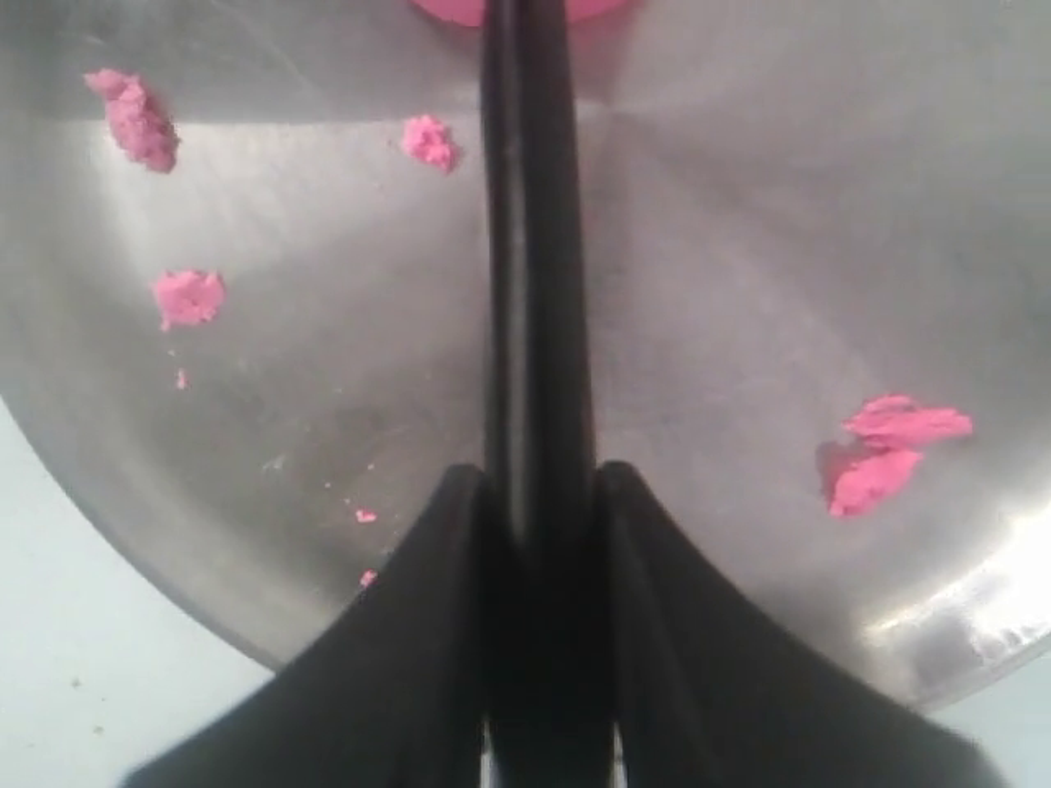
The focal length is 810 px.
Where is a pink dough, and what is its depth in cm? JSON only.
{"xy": [143, 132], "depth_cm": 16.1}
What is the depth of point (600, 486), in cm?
11.0
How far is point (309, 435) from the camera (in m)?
0.168
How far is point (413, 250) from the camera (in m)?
0.162
